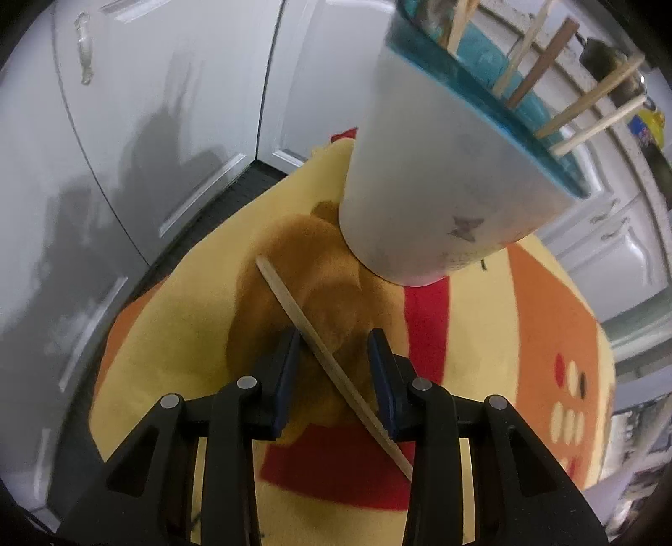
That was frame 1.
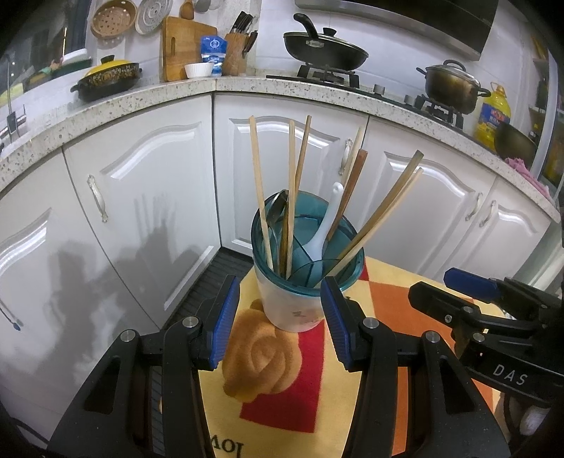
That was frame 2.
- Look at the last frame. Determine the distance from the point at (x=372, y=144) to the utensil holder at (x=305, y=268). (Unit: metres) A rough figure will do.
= 0.43
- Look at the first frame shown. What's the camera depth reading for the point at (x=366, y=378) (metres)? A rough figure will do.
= 0.13
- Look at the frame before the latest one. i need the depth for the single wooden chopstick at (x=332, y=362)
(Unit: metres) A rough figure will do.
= 0.12
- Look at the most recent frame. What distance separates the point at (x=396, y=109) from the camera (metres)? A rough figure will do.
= 0.40
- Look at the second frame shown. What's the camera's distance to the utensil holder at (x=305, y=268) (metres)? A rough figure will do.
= 0.23
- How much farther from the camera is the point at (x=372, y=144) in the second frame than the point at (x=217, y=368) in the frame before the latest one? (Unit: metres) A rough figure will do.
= 0.39
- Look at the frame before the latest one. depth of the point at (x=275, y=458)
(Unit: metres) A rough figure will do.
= 0.10
